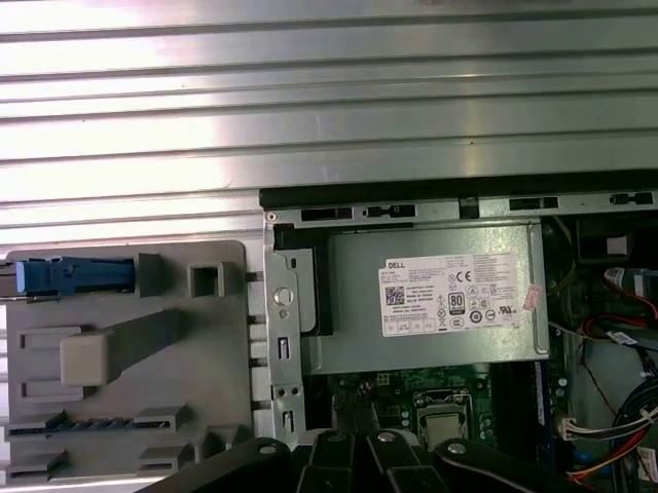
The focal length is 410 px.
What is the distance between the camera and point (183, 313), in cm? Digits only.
37.2
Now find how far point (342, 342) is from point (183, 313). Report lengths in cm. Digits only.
20.5
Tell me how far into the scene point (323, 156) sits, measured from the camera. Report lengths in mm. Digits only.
384
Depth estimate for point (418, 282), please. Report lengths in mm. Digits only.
224
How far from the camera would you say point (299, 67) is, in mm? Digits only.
386
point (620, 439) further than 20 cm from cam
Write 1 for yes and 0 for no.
1
